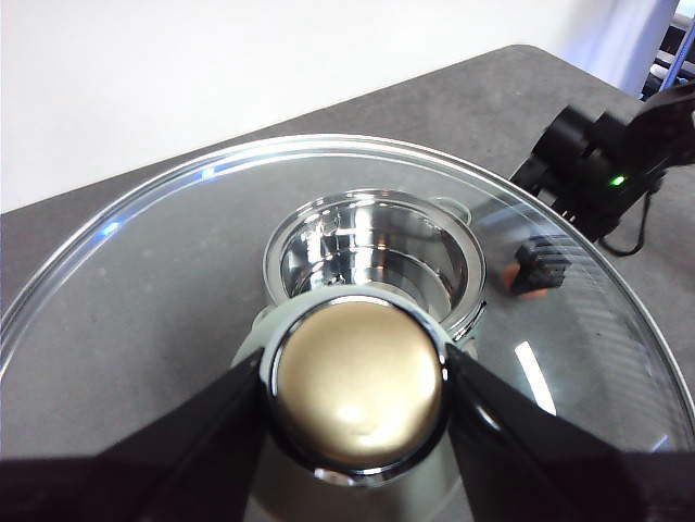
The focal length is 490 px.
Input: Identify the one closer to the camera: pixel 338,447 or pixel 113,293.
Output: Closer: pixel 338,447
Input: Identify the one closer to the camera: pixel 514,398 or pixel 109,467.
Output: Closer: pixel 109,467
Input: Identify the one closer to the camera: pixel 418,141 or pixel 65,413.
Output: Closer: pixel 65,413
